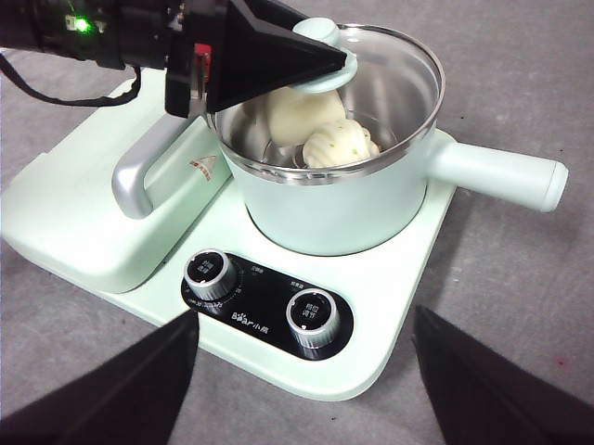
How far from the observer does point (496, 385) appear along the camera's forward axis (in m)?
0.079

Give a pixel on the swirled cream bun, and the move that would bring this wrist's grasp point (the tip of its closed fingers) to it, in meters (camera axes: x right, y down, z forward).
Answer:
(342, 145), offset (0.025, -0.083, 0.169)

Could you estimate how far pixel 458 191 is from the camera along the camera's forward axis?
1.324 ft

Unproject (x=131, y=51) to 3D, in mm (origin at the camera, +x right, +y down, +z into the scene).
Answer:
(-93, -91, 226)

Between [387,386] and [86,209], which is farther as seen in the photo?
[86,209]

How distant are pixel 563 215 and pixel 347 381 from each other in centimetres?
25.2

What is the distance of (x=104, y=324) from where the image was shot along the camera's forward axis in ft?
1.219

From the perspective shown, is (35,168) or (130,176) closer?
(130,176)

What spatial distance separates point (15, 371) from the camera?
35.5 centimetres

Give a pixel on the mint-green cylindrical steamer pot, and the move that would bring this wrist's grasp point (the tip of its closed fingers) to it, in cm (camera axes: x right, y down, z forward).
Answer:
[334,199], offset (1.8, -4.3, 13.9)

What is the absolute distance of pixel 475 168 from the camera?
10.44 inches

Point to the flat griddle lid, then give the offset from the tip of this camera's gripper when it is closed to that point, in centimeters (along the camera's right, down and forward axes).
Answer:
(83, 213), offset (-17.4, -3.5, 20.8)

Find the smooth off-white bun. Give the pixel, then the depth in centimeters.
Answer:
[292, 117], 32.3 centimeters

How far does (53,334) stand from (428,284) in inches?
12.97

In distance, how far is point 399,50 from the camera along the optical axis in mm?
307

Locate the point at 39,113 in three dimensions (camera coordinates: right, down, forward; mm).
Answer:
(-380, -155, 604)

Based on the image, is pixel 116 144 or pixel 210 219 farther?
pixel 116 144

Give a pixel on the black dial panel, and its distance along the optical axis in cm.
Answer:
[269, 310], 29.3 cm

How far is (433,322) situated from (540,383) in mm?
30

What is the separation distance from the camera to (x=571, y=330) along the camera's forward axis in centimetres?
30.7

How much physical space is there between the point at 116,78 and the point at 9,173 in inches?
8.21

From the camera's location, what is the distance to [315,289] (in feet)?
0.905
